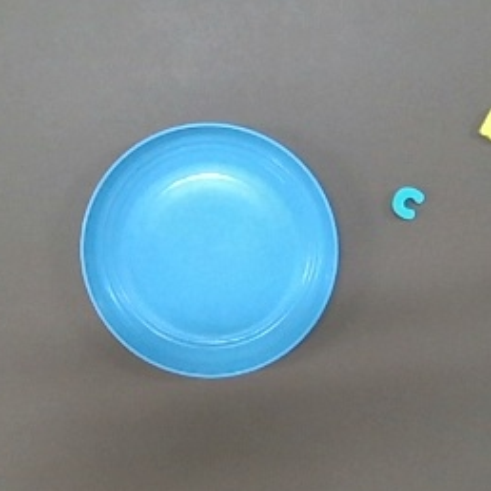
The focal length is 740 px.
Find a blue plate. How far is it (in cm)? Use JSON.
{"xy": [210, 250], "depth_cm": 58.5}
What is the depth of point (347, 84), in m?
0.57
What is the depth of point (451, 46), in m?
0.57
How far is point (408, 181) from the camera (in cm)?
58.1
